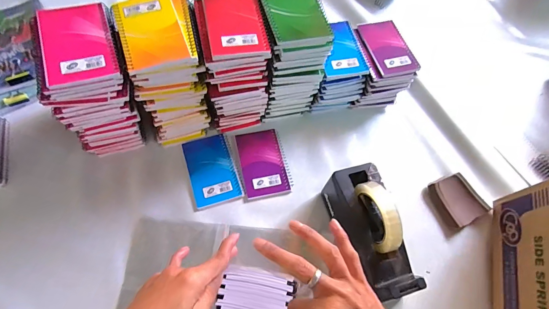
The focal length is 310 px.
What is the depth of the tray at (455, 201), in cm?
56.6
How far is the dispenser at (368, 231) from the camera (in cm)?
46.3
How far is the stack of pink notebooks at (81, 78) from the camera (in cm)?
48.1
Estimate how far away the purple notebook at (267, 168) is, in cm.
57.3
